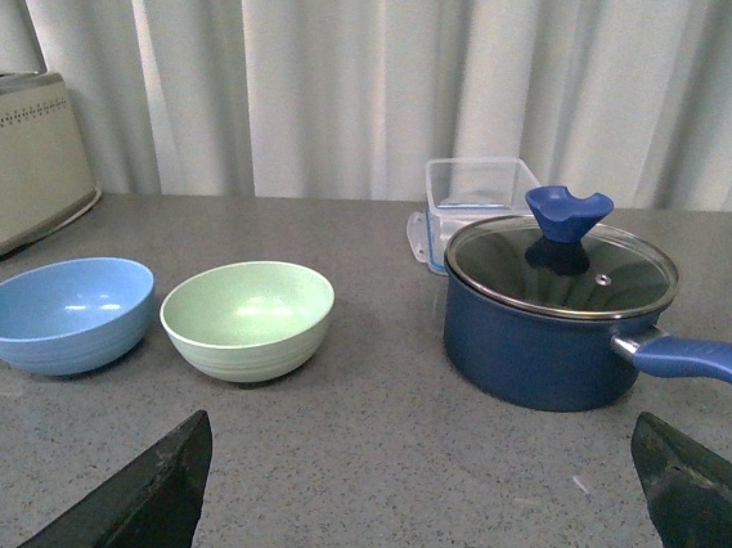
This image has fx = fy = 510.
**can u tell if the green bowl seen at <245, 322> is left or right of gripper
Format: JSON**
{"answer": "left"}

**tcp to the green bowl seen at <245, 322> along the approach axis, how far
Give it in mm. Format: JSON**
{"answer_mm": 315}

